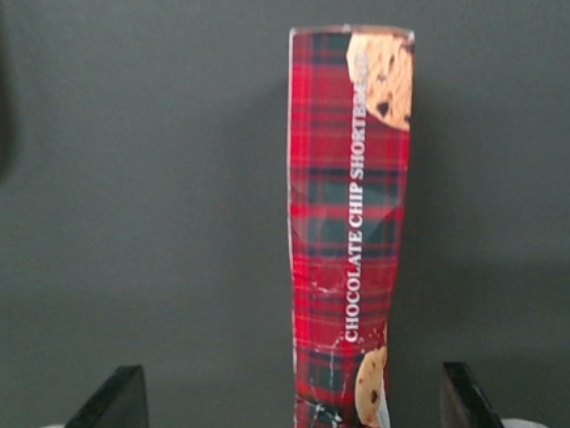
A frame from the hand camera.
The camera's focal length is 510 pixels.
Estimate the camera's range to the point at (229,258). (in centimeters) Just the number.
25.9

Give the depth of the point at (226,285) relative to the camera. (in centimeters) Just the number.
26.2

For my depth test, please say which of the point at (520,67) and the point at (158,338) is the farther object.
point at (158,338)

What distance separates the point at (283,329) from the camera (centimeters)? Just the number.
26.4

Distance of the point at (296,11) from the lens (centimeters)? Just the number.
23.3

Please determine how far apart the point at (229,258) and the point at (158,338) are. (in centimeters) Just the number.
5.7

Range to the point at (140,80) (centimeters)? Just the number.
24.5

